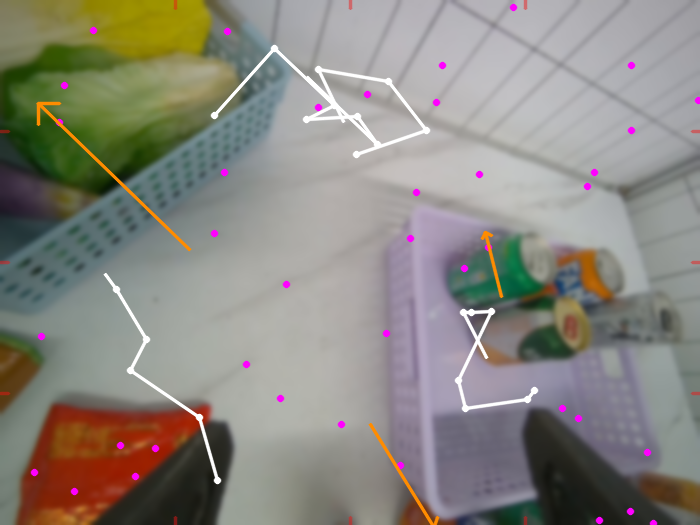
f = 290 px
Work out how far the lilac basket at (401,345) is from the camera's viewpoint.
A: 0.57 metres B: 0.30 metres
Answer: B
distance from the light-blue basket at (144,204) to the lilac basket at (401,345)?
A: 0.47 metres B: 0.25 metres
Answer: B
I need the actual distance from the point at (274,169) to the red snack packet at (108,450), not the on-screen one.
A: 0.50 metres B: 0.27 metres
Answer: B
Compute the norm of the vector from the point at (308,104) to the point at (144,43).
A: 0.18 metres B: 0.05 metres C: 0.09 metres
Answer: A
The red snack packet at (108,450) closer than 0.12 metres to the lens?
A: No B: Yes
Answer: A
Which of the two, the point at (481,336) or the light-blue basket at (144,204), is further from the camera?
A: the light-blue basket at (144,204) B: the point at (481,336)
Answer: B
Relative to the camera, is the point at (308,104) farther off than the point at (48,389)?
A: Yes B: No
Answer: A
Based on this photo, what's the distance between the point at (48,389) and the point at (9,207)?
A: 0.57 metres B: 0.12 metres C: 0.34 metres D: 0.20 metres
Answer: B
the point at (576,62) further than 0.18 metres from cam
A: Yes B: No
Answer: A
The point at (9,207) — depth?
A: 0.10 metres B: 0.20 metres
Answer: B
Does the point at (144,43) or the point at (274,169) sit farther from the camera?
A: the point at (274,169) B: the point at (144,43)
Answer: A
